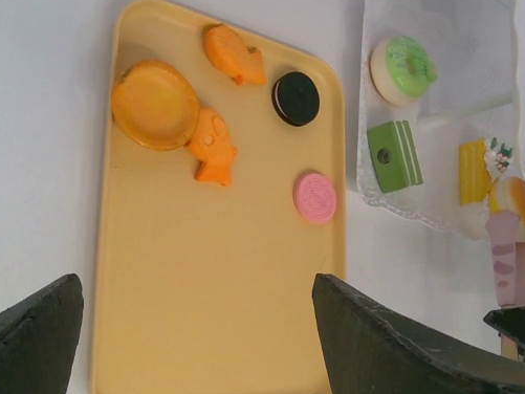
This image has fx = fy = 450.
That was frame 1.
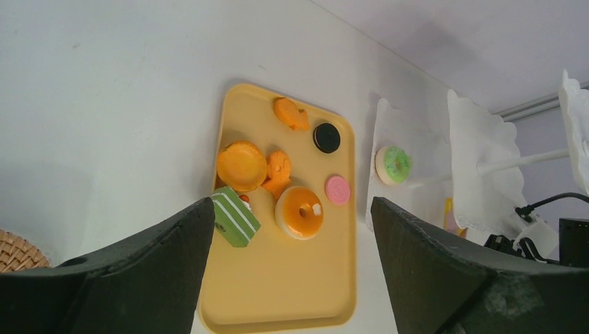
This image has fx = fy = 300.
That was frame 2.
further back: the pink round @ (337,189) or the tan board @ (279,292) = The pink round
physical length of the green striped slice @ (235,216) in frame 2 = 3 inches
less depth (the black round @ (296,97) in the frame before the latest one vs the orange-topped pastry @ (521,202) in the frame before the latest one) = The black round
